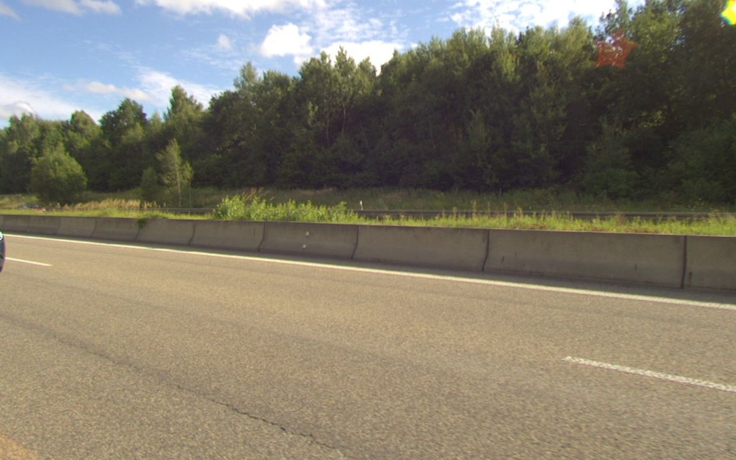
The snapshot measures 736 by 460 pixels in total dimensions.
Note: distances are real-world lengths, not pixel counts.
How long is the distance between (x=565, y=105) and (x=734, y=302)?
134 ft

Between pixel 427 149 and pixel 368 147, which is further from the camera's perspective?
pixel 368 147

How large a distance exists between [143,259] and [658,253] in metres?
12.3

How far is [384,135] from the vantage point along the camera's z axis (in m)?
60.6

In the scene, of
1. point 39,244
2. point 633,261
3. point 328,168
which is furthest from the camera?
point 328,168

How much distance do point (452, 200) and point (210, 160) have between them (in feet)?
140

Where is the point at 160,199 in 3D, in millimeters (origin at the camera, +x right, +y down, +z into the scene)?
(-24220, -3429, 66835)

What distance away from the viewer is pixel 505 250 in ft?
36.2

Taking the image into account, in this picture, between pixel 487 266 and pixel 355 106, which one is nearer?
pixel 487 266

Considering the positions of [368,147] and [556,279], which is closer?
[556,279]

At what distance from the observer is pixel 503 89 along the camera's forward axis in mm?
49612

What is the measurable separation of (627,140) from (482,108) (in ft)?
41.9

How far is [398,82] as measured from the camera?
210 ft

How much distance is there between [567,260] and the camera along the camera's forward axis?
10.3m

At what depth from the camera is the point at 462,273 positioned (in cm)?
1127

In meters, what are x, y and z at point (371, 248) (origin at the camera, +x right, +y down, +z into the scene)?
(0.08, 0.40, 13.30)

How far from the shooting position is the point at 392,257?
12768 mm

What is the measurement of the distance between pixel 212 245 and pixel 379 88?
6463 cm

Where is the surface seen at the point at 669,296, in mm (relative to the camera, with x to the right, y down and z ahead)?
(4389, 941, 8400)

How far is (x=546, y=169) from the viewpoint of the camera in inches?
1802

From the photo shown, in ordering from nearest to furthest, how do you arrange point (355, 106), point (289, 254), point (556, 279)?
point (556, 279)
point (289, 254)
point (355, 106)

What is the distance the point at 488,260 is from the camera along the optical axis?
1126 cm

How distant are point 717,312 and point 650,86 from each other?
45518 millimetres
